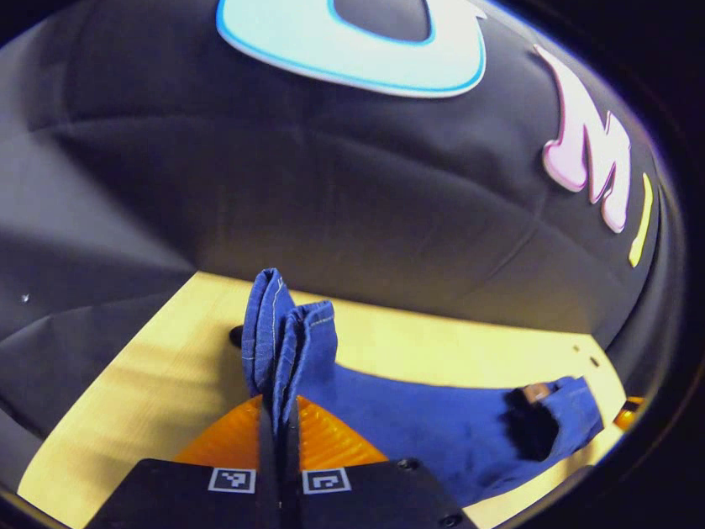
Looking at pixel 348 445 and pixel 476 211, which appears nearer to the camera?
pixel 348 445

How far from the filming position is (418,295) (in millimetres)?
430

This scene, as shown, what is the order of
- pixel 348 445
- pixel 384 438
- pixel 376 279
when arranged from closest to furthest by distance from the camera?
1. pixel 348 445
2. pixel 384 438
3. pixel 376 279

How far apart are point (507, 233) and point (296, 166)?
299mm

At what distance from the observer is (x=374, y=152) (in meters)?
0.263

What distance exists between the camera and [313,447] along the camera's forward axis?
8.0cm

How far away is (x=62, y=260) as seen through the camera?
8.22 inches

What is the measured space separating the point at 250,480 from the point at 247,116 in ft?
1.012

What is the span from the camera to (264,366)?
0.426 ft

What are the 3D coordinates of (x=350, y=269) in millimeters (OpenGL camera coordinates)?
(-2, -8, -390)

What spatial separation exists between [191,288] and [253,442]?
34.7cm

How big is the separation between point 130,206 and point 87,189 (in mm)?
75

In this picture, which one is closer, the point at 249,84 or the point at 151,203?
the point at 249,84

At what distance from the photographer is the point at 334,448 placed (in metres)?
0.080

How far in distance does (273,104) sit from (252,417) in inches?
11.34

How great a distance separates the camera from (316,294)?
42.9 cm

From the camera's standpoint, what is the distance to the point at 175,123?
20.8 centimetres

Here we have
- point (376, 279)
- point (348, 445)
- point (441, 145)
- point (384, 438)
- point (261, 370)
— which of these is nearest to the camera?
point (348, 445)

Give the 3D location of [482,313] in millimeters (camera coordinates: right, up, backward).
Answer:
(255, -98, -467)

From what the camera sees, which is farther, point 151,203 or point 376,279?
point 376,279

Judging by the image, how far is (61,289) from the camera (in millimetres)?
217

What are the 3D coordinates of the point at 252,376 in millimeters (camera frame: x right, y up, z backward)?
(-51, -70, -127)

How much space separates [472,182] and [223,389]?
37.5cm
